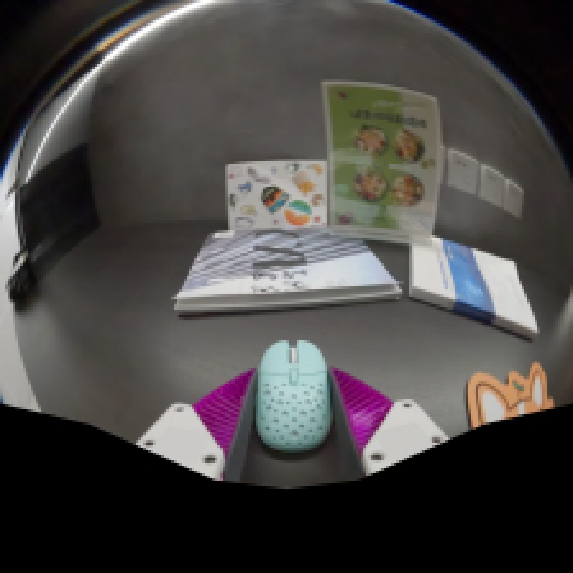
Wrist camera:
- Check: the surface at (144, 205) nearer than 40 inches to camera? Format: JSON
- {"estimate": true}
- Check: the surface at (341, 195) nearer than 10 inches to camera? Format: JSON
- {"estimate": false}
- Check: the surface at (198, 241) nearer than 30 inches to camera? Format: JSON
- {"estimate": true}
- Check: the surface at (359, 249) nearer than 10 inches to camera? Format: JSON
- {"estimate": false}
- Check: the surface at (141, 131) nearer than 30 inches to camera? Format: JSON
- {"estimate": true}
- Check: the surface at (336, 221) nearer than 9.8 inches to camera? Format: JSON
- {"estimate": false}
